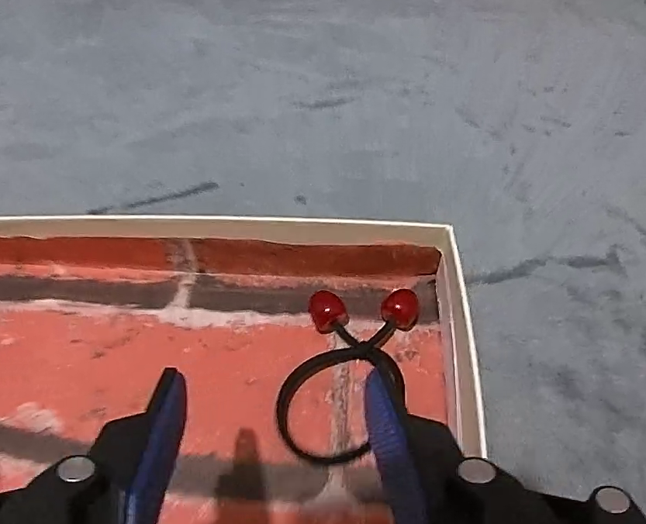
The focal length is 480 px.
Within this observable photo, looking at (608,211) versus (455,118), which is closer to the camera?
(608,211)

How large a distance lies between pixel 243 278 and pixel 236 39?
0.27 m

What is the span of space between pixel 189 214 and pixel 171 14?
32.0cm

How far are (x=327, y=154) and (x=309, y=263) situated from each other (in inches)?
3.66

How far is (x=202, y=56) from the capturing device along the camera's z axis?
370mm

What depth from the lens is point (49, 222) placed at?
8.05 inches

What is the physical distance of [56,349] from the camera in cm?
19.2

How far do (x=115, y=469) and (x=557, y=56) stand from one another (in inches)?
18.15

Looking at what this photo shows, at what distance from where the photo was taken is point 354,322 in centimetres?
20.3

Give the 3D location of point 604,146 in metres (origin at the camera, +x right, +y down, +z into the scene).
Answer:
(0.203, -0.081, 0.293)

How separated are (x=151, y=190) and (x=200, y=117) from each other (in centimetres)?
7.5

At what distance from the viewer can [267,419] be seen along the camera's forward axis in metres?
0.17

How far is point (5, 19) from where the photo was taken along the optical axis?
1.681ft

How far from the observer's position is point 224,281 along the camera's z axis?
0.22m

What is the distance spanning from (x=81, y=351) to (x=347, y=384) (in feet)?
0.39

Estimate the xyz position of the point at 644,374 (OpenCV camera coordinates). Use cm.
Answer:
(15.2, 5.1, 18.3)

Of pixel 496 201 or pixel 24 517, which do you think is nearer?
pixel 24 517

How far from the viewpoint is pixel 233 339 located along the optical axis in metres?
0.20

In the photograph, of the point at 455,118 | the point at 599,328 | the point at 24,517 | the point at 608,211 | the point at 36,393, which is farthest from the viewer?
the point at 455,118

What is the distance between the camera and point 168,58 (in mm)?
373

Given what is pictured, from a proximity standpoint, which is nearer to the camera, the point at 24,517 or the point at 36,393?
the point at 24,517

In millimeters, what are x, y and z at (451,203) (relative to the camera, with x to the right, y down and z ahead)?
(70, -31, 252)

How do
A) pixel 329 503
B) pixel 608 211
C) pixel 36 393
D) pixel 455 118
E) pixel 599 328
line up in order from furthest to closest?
pixel 455 118 → pixel 608 211 → pixel 599 328 → pixel 36 393 → pixel 329 503
